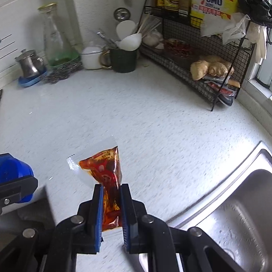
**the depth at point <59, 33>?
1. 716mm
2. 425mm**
2

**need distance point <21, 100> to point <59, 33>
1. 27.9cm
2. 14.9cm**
1

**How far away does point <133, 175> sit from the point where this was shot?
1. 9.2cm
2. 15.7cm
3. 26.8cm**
3

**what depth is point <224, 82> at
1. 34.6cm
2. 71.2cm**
1

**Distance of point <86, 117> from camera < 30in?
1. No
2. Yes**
2

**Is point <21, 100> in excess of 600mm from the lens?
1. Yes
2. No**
2

